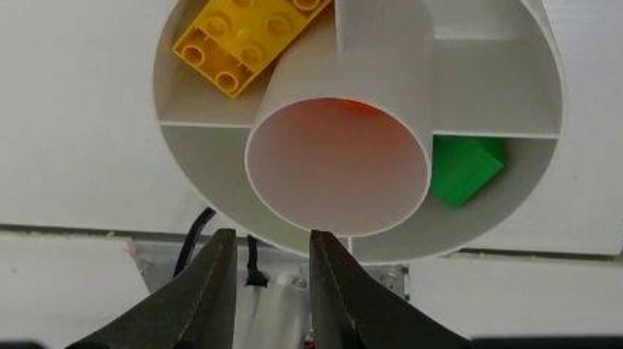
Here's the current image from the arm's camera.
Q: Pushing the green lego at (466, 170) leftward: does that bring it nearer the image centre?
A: yes
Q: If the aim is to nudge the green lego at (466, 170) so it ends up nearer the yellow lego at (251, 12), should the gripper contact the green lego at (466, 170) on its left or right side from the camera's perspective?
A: right
